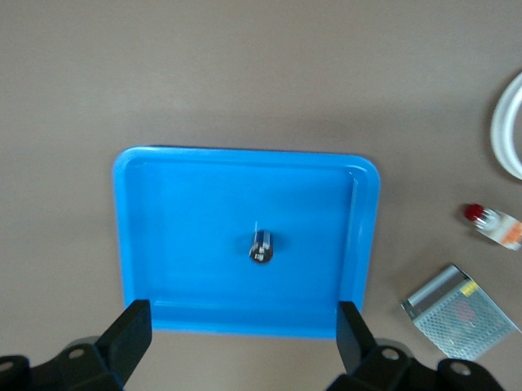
### If the blue tray at (164, 236) were laid flat and centered on top of the capacitor, would it overhang the edges? Answer in JSON.
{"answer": "yes"}

### Which is more likely to get stuck when fed through a small hole, the capacitor or the blue tray at (164, 236)? Answer in JSON.
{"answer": "the blue tray"}

### If the camera rolled a half turn around its lens axis, which side of the image would the blue tray at (164, 236) be on, left or right? Answer in JSON.
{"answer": "right"}

### Suppose a camera move to centre the blue tray at (164, 236) is too large. Which side of centre will the blue tray at (164, 236) end up on, left or right? Answer in JSON.
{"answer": "right"}

